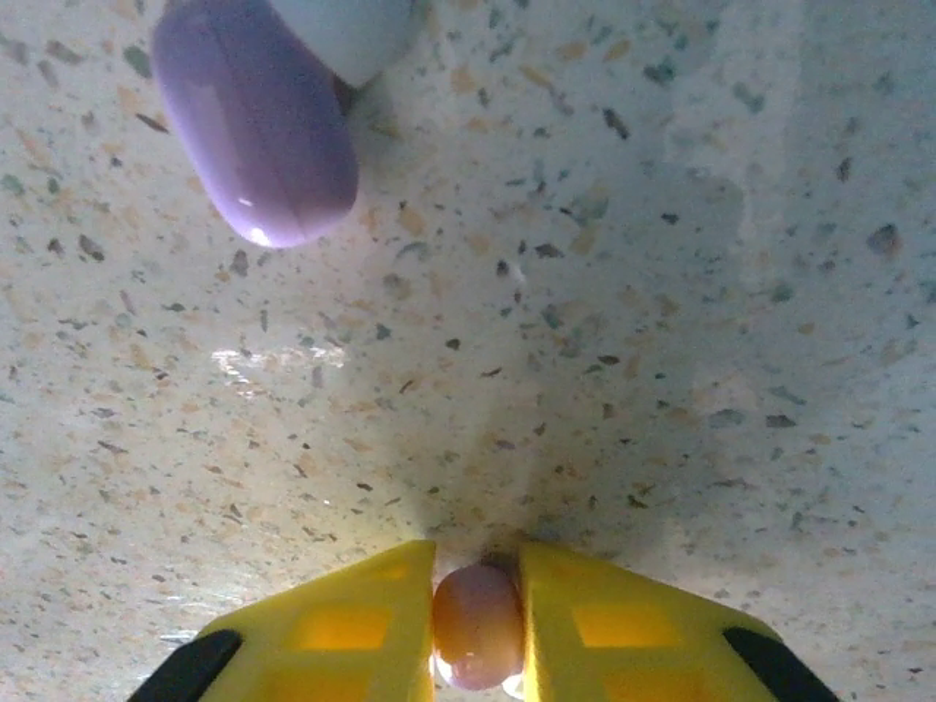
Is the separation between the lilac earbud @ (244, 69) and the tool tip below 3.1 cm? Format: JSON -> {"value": false}
